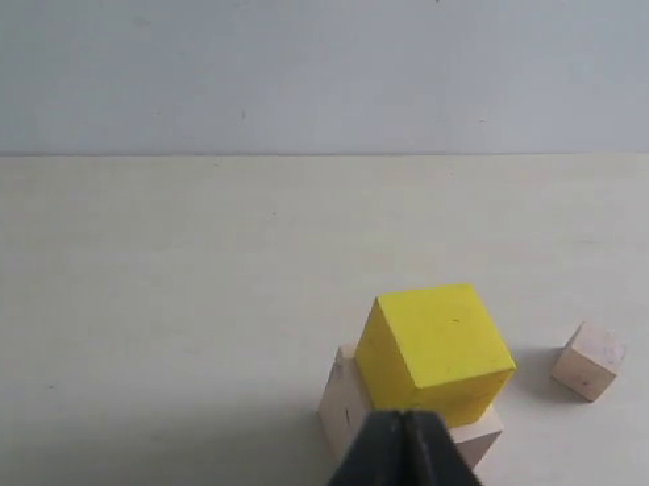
### Test: the top cube located at (432,349) width greater than 0.2 m?
A. Yes
B. No
B. No

### Can I get the width of the tiny pale wooden cube located at (586,368)?
A. 0.04 m
B. 0.02 m
A. 0.04 m

